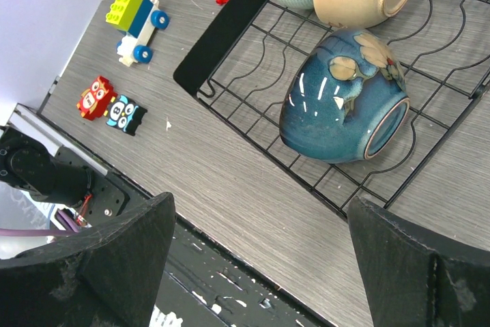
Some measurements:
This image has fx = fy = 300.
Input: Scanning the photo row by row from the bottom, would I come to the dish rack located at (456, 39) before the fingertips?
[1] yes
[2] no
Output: [2]
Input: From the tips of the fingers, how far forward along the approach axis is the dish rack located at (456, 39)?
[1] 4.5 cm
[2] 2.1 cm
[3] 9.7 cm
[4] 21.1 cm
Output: [4]
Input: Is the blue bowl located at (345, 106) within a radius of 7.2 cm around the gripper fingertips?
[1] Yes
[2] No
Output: [2]
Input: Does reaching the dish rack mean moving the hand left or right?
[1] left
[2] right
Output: [2]
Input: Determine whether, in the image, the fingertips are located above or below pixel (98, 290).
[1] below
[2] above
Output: [2]
